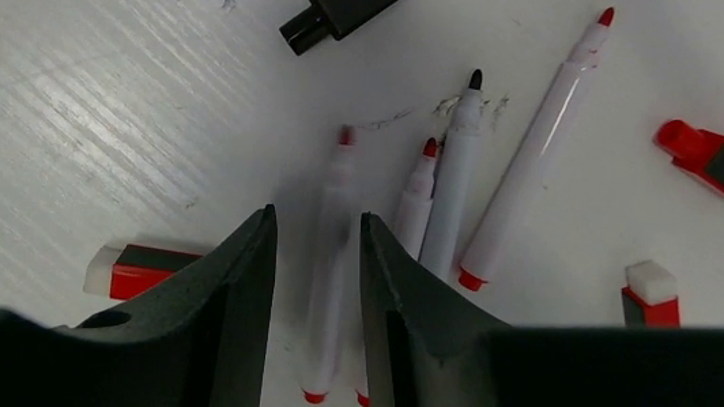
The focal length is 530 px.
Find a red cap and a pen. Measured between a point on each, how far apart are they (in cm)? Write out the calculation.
Red cap: pixel (678, 139), depth ≈ 15.1 cm
Pen: pixel (521, 183), depth ≈ 15.7 cm
Gap in the image plane ≈ 4.5 cm
Depth gap = 15.7 - 15.1 = 0.6 cm
Straight-line distance = √(gap in the image plane² + depth gap²) = √(4.5² + 0.6²) = 4.5 cm
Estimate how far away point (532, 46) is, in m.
0.148
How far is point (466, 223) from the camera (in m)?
0.160
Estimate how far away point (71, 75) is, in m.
0.141
